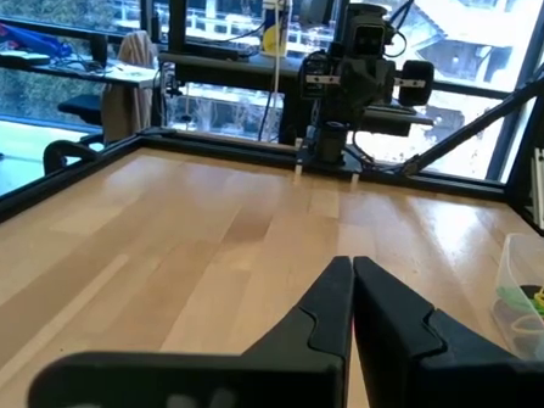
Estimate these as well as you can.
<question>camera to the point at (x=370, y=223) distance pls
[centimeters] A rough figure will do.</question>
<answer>57 cm</answer>
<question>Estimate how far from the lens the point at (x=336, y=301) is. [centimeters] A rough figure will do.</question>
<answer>8 cm</answer>
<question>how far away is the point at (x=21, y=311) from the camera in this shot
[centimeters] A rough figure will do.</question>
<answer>33 cm</answer>
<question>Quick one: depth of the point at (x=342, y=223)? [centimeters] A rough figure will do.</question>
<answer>55 cm</answer>
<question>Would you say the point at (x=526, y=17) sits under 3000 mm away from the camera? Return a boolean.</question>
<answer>True</answer>
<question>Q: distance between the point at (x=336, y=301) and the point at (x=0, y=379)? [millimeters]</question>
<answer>291 mm</answer>
